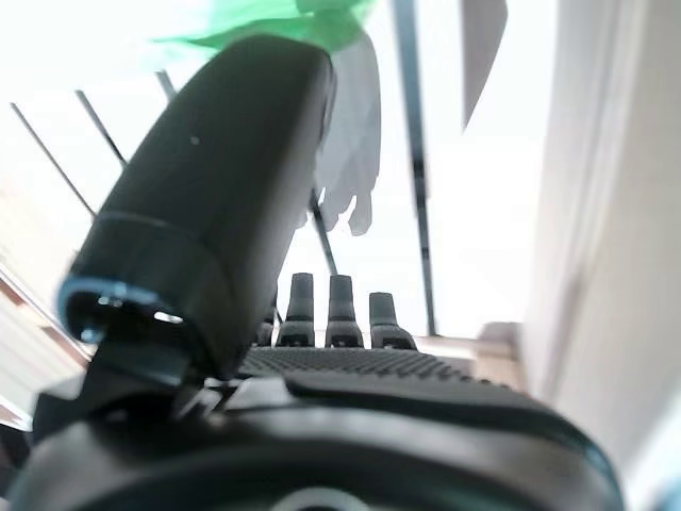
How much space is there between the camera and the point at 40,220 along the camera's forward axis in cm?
32.3

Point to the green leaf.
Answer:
[266,20]
